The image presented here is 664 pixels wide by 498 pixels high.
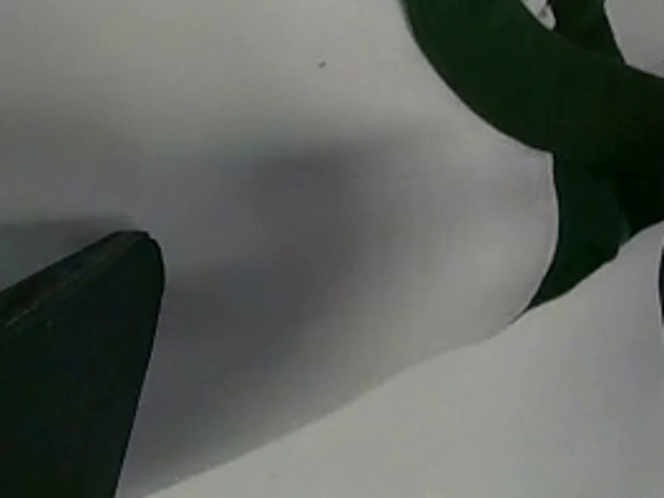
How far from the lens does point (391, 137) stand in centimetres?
19.2

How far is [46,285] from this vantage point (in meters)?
0.124

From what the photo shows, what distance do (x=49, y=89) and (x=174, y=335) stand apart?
52mm

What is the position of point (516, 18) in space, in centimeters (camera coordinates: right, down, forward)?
(3.8, -4.8, 20.0)

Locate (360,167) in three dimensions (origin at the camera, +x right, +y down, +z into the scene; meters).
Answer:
(0.006, -0.016, 0.190)

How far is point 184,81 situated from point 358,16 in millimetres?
35

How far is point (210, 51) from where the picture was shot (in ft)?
0.526

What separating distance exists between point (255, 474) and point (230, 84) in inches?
5.59

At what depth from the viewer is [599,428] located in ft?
1.322

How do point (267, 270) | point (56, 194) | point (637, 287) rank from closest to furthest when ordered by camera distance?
point (56, 194)
point (267, 270)
point (637, 287)

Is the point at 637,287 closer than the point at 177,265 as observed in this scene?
No

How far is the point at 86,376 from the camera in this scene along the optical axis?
0.422ft

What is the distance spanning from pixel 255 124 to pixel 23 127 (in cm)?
3.9

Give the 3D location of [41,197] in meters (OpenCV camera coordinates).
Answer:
(-0.044, -0.008, 0.156)

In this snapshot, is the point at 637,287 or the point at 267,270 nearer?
the point at 267,270

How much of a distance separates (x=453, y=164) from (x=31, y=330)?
0.113 metres

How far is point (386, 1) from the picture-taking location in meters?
0.177

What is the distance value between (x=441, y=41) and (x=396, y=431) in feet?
0.505

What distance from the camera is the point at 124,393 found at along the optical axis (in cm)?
14.4

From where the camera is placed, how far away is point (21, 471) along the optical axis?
11.1 cm

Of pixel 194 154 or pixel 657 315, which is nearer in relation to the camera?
pixel 194 154

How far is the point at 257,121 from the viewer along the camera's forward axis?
0.564 ft

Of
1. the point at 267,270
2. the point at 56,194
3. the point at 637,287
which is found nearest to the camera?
the point at 56,194
